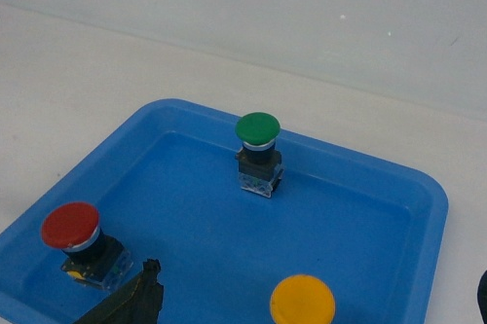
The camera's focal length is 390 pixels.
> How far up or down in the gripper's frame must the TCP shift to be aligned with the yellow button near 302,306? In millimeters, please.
101 millimeters down.
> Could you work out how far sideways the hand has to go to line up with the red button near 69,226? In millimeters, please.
159 millimeters left.
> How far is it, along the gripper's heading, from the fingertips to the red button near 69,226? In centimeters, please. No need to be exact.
14 centimeters.
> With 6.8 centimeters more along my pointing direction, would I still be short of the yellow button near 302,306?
Yes.
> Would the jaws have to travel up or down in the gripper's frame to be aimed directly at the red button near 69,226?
Down.
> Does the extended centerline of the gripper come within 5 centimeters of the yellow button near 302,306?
No.
